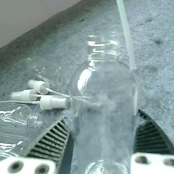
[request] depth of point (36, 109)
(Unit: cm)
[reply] 27.2
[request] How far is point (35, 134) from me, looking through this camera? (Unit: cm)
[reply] 23.7
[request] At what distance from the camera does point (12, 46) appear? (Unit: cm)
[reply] 44.8
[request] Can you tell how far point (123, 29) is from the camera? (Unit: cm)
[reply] 40.7
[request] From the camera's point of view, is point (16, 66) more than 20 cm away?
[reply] Yes.
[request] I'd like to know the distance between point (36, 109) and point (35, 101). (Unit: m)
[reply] 0.014
